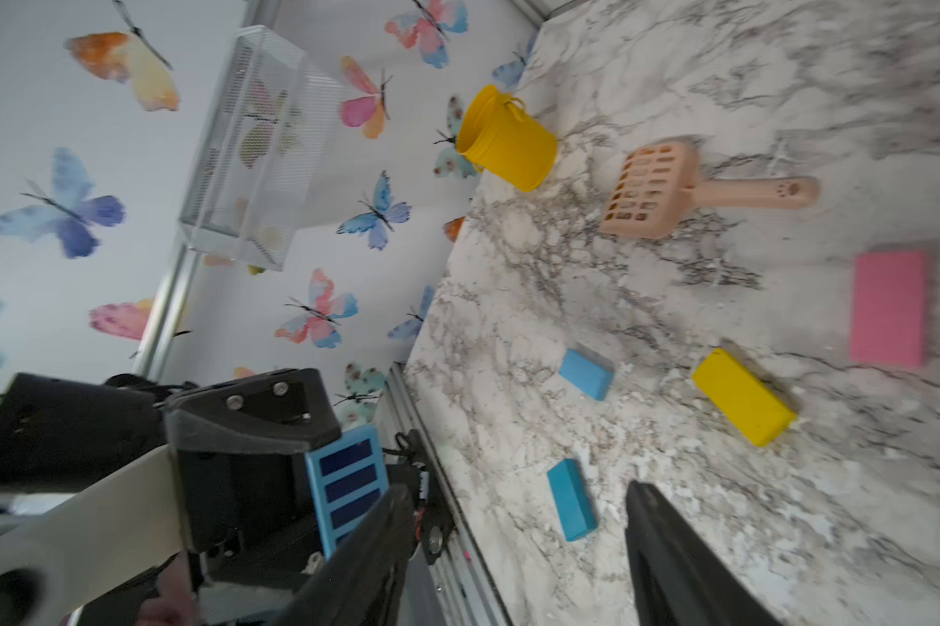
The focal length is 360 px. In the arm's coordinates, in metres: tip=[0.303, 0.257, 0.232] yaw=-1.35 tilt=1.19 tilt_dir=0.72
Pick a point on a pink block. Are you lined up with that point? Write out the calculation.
Pink block: at (891, 275)
Going straight down, the gripper lands at: (791, 510)
Error right in the image ~ 0.088 m
Error up in the image ~ 0.113 m
Image right, in the arm's axes = (cos(yaw), sin(yaw)) = (cos(-1.35), sin(-1.35)) = (0.219, -0.976)
Image up, in the arm's axes = (-sin(yaw), cos(yaw)) = (0.976, 0.219)
Move = error right * image right + error up * image up = 0.088 * (0.219, -0.976) + 0.113 * (0.976, 0.219) = (0.130, -0.061) m
New position = tip + move = (0.303, 0.257) + (0.130, -0.061) = (0.433, 0.196) m
Length of the move = sqrt(0.130**2 + (-0.061)**2) = 0.144 m
Lined up (within 0.02 m)? 0.144 >= 0.02, so no
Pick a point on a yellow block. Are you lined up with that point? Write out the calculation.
Yellow block: at (727, 381)
Going straight down, the gripper lands at: (791, 510)
Error right in the image ~ -0.012 m
Error up in the image ~ 0.076 m
Image right, in the arm's axes = (cos(yaw), sin(yaw)) = (cos(-1.35), sin(-1.35)) = (0.219, -0.976)
Image up, in the arm's axes = (-sin(yaw), cos(yaw)) = (0.976, 0.219)
Move = error right * image right + error up * image up = -0.012 * (0.219, -0.976) + 0.076 * (0.976, 0.219) = (0.072, 0.028) m
New position = tip + move = (0.303, 0.257) + (0.072, 0.028) = (0.375, 0.285) m
Length of the move = sqrt(0.072**2 + 0.028**2) = 0.077 m
Lined up (within 0.02 m)? 0.077 >= 0.02, so no
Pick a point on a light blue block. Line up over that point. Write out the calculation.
Light blue block: at (580, 370)
Going straight down, the gripper lands at: (791, 510)
Error right in the image ~ -0.144 m
Error up in the image ~ 0.116 m
Image right, in the arm's axes = (cos(yaw), sin(yaw)) = (cos(-1.35), sin(-1.35)) = (0.219, -0.976)
Image up, in the arm's axes = (-sin(yaw), cos(yaw)) = (0.976, 0.219)
Move = error right * image right + error up * image up = -0.144 * (0.219, -0.976) + 0.116 * (0.976, 0.219) = (0.082, 0.166) m
New position = tip + move = (0.303, 0.257) + (0.082, 0.166) = (0.385, 0.423) m
Length of the move = sqrt(0.082**2 + 0.166**2) = 0.185 m
Lined up before moving (within 0.02 m)? 0.185 >= 0.02, so no
